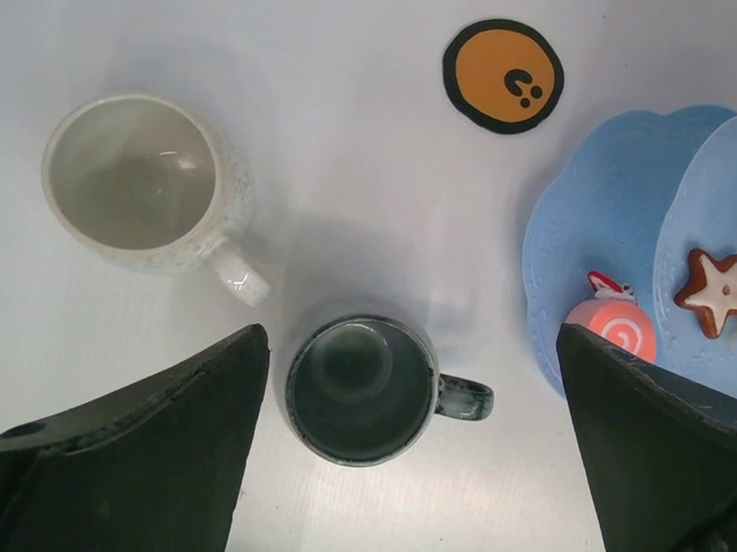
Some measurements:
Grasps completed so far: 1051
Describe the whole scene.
Two mugs, one pale and one dark, sit on a white surface seen from above, along with a flat orange disc with a dark border. On the right are light blue dishes holding a pink piece with a white swirl and a brown star with a pale top. Two dark gripper fingers reach in from the bottom corners.

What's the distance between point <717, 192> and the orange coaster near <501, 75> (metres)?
Around 0.166 m

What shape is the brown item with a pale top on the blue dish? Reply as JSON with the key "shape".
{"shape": "star"}

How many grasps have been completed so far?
So far, 1051 grasps have been completed.

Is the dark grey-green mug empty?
Yes, it's empty.

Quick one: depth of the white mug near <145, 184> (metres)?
Around 0.315 m

